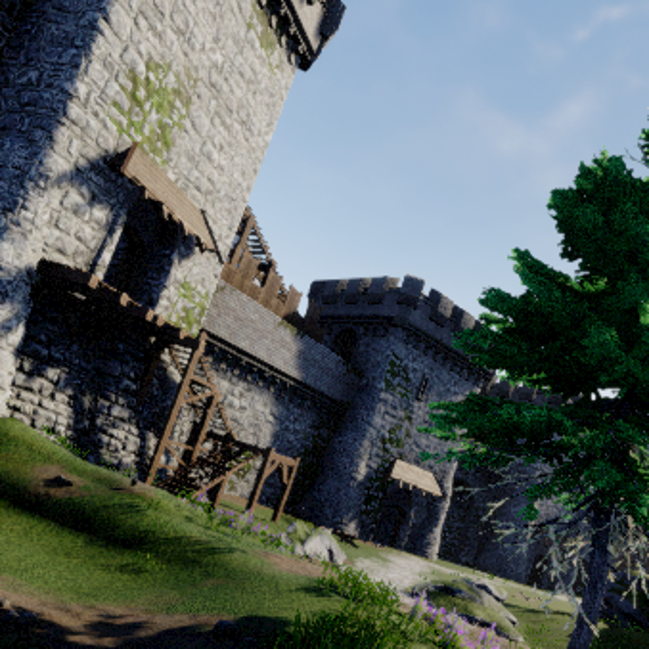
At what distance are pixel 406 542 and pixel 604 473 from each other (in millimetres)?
35786

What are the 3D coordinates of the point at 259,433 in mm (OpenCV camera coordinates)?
(-3647, 6398, 34313)

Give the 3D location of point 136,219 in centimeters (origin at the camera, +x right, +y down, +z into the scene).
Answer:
(-675, -356, 2350)

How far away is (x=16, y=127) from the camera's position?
19.4 meters

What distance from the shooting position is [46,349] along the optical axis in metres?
20.3

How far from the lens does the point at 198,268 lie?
25915 mm

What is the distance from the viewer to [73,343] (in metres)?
21.3

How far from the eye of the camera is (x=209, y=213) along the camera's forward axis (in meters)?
25.9

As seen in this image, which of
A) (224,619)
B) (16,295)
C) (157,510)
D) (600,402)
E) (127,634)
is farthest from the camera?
(16,295)

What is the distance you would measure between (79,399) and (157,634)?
50.4 ft

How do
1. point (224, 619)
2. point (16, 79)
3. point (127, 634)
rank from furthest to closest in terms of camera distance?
point (16, 79)
point (224, 619)
point (127, 634)

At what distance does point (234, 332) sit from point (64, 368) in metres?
11.4

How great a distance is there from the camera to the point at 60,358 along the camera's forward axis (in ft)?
68.0

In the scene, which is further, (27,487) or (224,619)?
(27,487)

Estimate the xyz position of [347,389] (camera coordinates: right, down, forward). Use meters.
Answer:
(1.53, 4.49, 39.52)

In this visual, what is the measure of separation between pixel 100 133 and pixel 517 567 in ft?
144

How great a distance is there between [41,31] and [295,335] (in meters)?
18.7

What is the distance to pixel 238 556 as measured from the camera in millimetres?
12529

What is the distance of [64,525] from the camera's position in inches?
507

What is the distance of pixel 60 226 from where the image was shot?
64.2 ft

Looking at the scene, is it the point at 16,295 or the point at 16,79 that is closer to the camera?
the point at 16,295

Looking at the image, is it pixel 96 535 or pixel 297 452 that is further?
pixel 297 452

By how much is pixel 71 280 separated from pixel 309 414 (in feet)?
70.2
